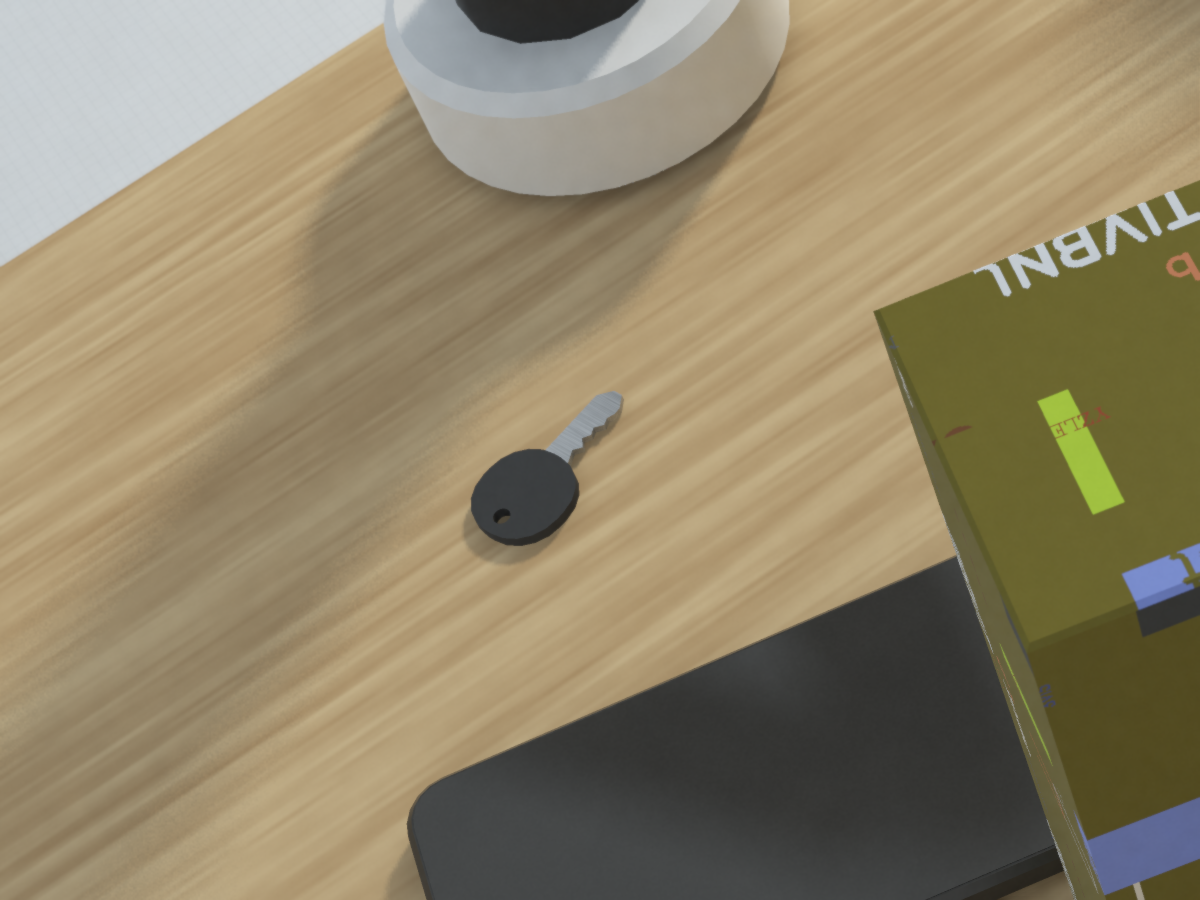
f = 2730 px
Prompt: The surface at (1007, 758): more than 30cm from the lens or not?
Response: Yes

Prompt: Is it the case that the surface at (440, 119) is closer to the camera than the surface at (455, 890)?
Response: No

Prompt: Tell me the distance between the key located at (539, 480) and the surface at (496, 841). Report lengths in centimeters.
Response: 9.2

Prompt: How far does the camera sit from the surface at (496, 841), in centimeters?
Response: 53.6

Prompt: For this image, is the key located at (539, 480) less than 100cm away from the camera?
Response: Yes

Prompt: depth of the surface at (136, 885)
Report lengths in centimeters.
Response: 56.6

